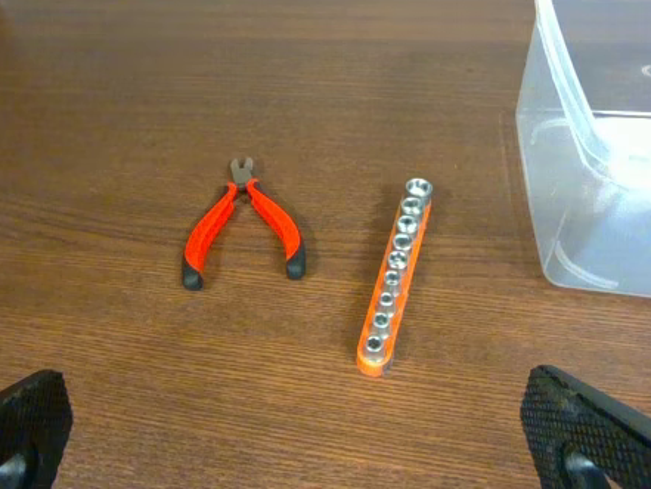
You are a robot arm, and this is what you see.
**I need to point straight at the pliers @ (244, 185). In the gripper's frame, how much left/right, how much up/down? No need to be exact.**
Move 37 millimetres left and 45 millimetres down.

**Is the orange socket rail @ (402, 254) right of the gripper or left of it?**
Going by the photo, right.

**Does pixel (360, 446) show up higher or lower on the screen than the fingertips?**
Pixel (360, 446) is lower in the picture.

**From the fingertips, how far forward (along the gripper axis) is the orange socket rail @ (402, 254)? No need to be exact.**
Something like 160 millimetres.

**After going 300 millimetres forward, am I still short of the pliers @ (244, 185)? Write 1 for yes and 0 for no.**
0

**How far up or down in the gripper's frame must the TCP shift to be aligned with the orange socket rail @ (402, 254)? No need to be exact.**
Go 59 millimetres down.

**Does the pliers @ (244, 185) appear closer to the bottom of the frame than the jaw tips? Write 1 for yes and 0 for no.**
0.

